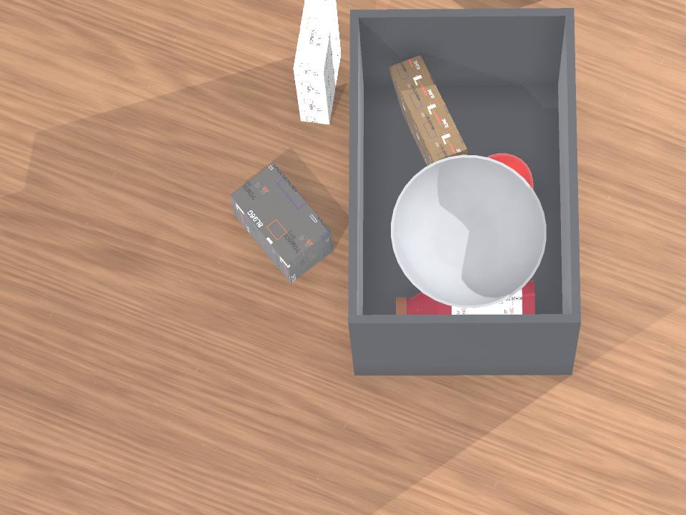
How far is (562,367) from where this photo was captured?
315.8 cm

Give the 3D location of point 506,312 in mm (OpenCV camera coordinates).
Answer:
(193, 64, 3145)

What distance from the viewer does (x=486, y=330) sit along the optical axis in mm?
3011

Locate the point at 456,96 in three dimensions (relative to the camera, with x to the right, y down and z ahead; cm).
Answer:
(14.1, -19.8, 330.1)

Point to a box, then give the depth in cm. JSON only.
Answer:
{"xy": [317, 61], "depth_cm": 313.8}

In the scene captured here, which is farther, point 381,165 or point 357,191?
point 381,165

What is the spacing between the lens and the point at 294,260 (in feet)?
10.403

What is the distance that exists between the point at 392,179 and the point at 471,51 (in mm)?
191

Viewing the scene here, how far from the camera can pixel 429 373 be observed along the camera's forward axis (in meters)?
3.185

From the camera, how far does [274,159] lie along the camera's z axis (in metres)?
3.287

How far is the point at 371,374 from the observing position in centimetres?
319.3

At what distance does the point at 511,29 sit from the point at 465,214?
0.228m

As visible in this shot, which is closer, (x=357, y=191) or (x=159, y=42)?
(x=357, y=191)

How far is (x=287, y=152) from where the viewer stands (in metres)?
3.289

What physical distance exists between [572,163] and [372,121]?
0.346 meters

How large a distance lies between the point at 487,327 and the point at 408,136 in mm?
374

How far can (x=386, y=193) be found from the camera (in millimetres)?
3265
